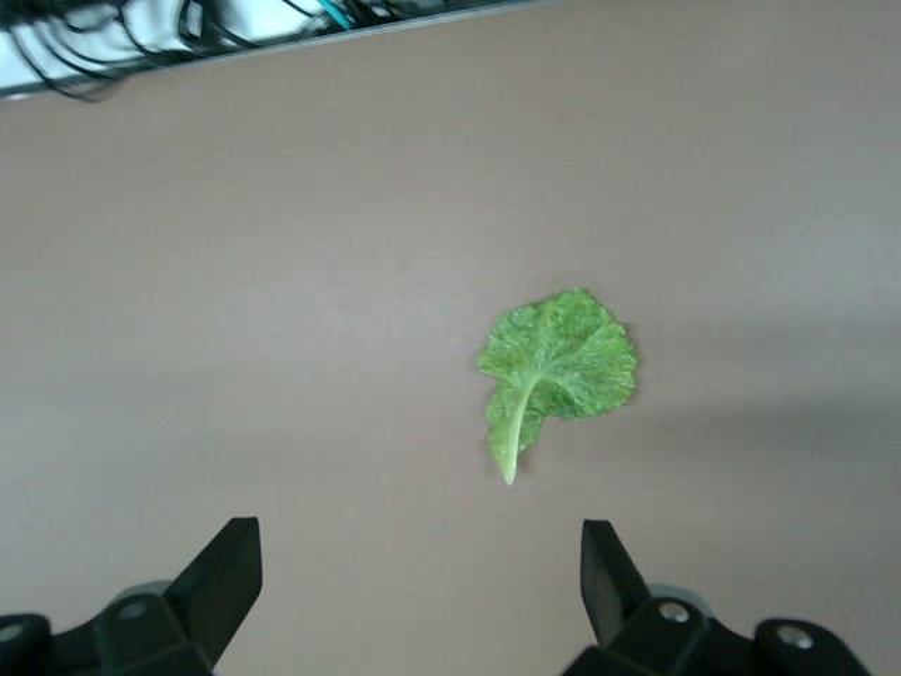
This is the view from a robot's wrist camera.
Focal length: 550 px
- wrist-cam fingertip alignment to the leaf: right: 10 cm; up: 2 cm
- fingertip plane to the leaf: 30 cm
